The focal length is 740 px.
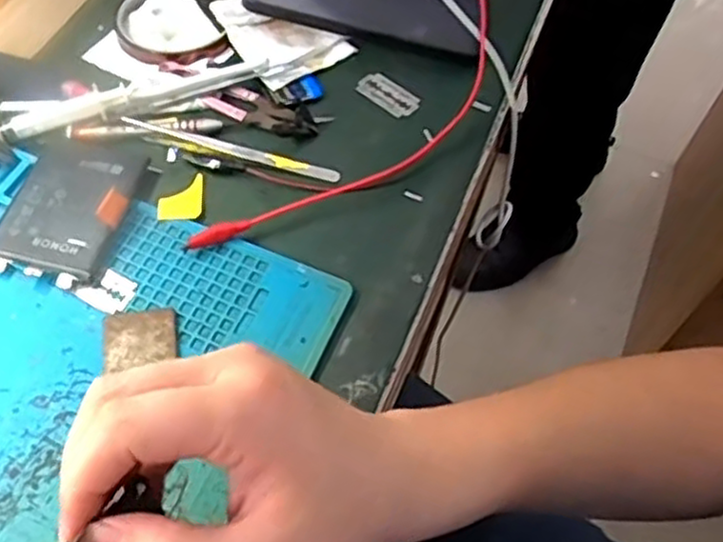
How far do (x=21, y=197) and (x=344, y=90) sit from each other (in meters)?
0.21

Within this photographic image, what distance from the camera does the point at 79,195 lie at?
400 millimetres

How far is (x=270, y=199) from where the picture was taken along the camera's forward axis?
42.4 centimetres

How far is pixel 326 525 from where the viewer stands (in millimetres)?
248

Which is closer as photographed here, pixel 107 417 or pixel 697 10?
pixel 107 417

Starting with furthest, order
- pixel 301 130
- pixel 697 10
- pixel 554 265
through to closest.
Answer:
pixel 697 10
pixel 554 265
pixel 301 130

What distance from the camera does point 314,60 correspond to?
0.48 m

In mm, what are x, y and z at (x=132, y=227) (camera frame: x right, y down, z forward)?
(-129, -25, 403)

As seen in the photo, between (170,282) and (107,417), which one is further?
(170,282)

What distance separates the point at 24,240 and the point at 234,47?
19.1 centimetres

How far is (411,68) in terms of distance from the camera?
0.49 metres

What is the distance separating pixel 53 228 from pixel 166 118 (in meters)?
0.10

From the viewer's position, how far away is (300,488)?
240mm

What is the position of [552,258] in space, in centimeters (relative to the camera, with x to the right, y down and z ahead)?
(32.2, -2.3, 131.3)

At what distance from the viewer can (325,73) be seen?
479mm

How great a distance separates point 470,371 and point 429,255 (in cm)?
78.4

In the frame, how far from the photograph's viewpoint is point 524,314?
1.25m

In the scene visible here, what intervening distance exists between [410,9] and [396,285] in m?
0.22

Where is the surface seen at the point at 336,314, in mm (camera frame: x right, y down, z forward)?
(-13, 22, 379)

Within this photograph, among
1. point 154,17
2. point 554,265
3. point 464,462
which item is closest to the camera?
point 464,462

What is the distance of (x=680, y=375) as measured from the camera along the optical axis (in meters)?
0.38

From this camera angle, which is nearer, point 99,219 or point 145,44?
point 99,219

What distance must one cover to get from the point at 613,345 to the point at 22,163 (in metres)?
1.10
